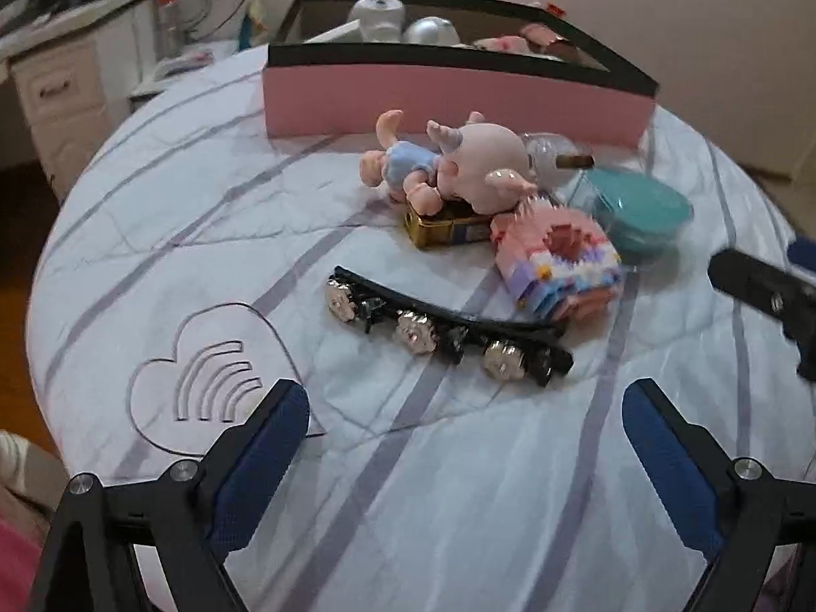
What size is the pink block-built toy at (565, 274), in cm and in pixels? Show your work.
Actual span ≈ 5.3 cm
Opposite edges: (518, 206), (591, 312)
Span in pixels = √((591 - 518)² + (312 - 206)²) = 129 px
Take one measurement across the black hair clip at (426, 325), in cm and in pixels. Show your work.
Actual span ≈ 9.3 cm
Opposite edges: (326, 300), (573, 362)
Span in pixels = √((573 - 326)² + (362 - 300)²) = 255 px
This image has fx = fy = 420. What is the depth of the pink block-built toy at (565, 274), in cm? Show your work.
Depth = focal length × actual span / span in pixels = 420 × 5.3 / 129 = 17.3 cm
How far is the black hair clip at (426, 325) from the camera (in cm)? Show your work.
Depth = focal length × actual span / span in pixels = 420 × 9.3 / 255 = 15.3 cm
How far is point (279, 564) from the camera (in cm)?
8.4
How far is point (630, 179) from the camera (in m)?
0.206
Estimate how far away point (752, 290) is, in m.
0.126
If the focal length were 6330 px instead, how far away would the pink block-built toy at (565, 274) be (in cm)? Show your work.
Depth = focal length × actual span / span in pixels = 6330 × 5.3 / 129 = 260.1 cm
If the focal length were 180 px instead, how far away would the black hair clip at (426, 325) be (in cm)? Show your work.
Depth = focal length × actual span / span in pixels = 180 × 9.3 / 255 = 6.6 cm
